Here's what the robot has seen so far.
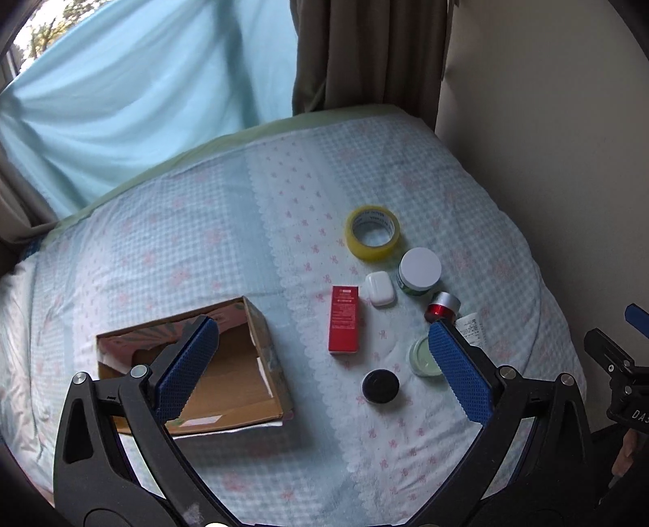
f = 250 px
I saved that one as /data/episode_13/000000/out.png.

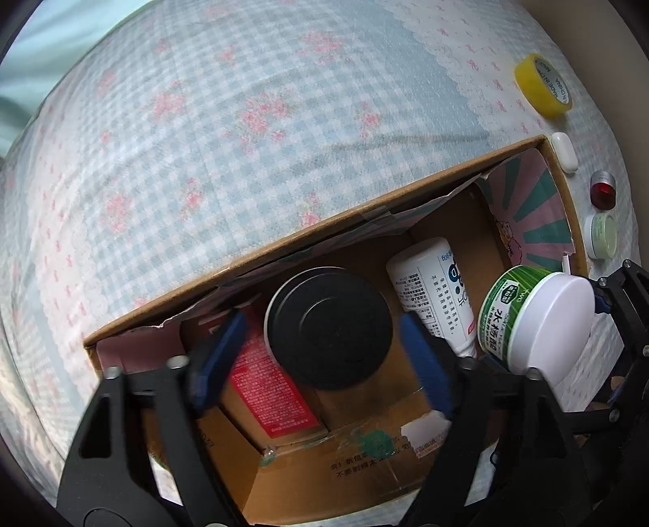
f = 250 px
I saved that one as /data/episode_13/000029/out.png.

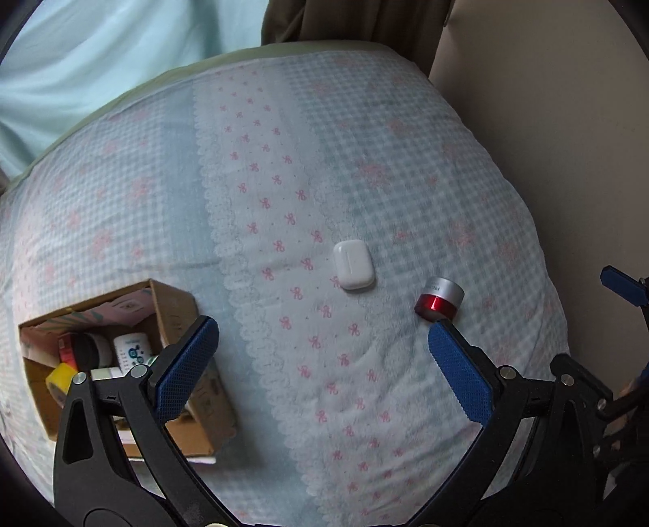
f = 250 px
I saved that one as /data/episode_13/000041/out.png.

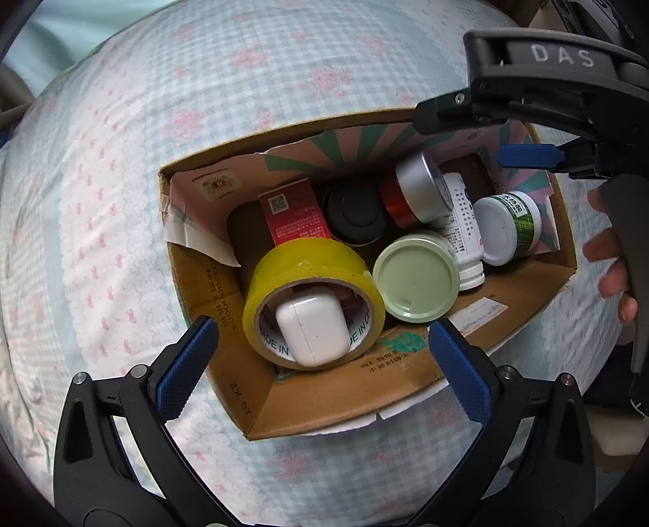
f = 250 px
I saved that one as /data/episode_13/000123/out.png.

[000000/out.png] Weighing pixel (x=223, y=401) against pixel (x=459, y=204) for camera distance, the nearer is pixel (x=223, y=401).
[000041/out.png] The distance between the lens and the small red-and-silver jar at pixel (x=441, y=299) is 10 inches.
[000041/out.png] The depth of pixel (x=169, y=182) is 12 inches.
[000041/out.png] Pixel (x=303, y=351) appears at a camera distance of 11 inches.
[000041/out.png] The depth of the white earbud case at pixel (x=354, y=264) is 11 inches.
